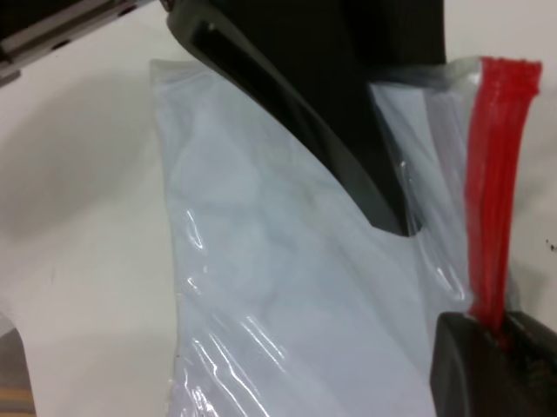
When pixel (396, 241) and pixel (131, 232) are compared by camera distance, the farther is pixel (131, 232).
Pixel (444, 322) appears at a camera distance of 12 centimetres.
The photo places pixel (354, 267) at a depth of 28 centimetres.
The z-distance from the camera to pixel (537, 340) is 11 centimetres.
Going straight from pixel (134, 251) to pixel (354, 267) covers 15 centimetres.
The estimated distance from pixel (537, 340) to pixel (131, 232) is 28 centimetres.
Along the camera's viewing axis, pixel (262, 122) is 33 centimetres out.
